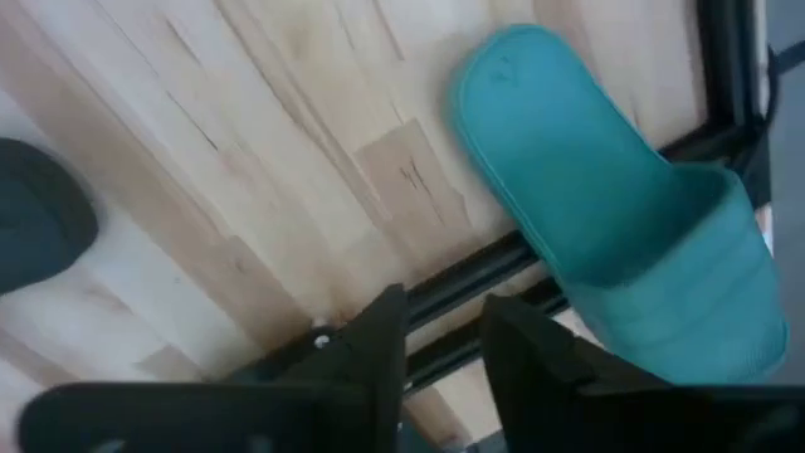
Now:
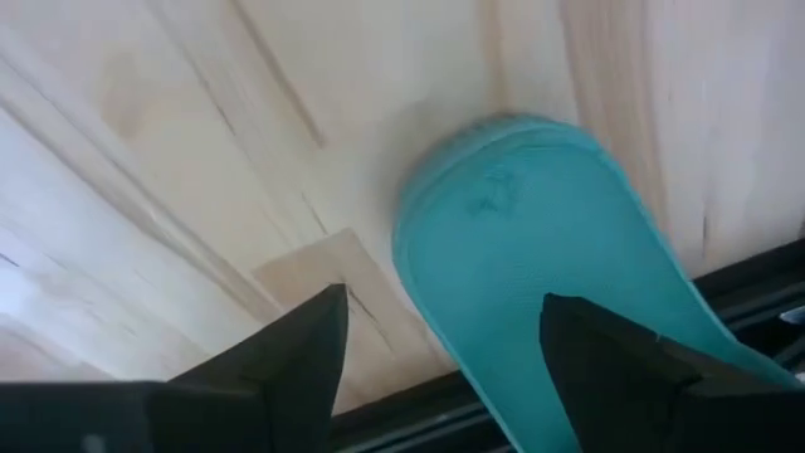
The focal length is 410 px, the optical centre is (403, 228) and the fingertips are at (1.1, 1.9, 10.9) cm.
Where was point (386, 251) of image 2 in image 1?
[438, 134]
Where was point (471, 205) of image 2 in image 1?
[492, 77]
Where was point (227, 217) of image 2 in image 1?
[344, 111]
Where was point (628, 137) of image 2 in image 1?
[571, 28]
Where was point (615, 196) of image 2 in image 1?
[572, 63]
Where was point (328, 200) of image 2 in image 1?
[404, 98]
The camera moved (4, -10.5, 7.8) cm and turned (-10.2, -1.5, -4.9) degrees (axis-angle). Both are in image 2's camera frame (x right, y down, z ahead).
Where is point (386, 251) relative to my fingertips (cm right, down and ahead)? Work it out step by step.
In image 1: (438, 134)
Lens distortion: small
With the camera's turn undone = (438, 134) rotated by (10.2, 1.5, 4.9) degrees = (463, 57)
Disparity in y = 57 - 251 = -194 px
Pixels from centre = 57 - 228 = -171 px
Depth = (focal length * move down - pixels from centre * move ahead) / disparity = (410 * (-10.5) - (-171) * 7.8) / (-194) = (-4305 - (-1333.8)) / (-194) = -2971.2 / (-194) = 15.3 cm
Right of the camera = (x - centre x) * depth / focal length = (386 - 403) * 15.3 / 410 = -0.6 cm
Down from the camera = (y - centre y) * depth / focal length = (251 - 228) * 15.3 / 410 = 0.9 cm
From the fingertips = (right, down, depth) - fingertips = (-0.6, 0.9, 15.3) - (1.1, 1.9, 10.9) = (-1.7, -1.0, 4.4) cm
Between the fingers? no
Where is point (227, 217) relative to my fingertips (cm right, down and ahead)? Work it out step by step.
In image 1: (344, 111)
Lens distortion: small
With the camera's turn undone = (344, 111) rotated by (10.2, 1.5, 4.9) degrees = (365, 23)
Disparity in y = 23 - 217 = -194 px
Pixels from centre = 23 - 228 = -205 px
Depth = (focal length * move down - pixels from centre * move ahead) / disparity = (410 * (-10.5) - (-205) * 7.8) / (-194) = (-4305 - (-1599)) / (-194) = -2706 / (-194) = 13.9 cm
Right of the camera = (x - centre x) * depth / focal length = (227 - 403) * 13.9 / 410 = -6.0 cm
Down from the camera = (y - centre y) * depth / focal length = (217 - 228) * 13.9 / 410 = -0.4 cm
From the fingertips = (right, down, depth) - fingertips = (-6.0, -0.4, 13.9) - (1.1, 1.9, 10.9) = (-7.1, -2.3, 3.0) cm
Between the fingers? no
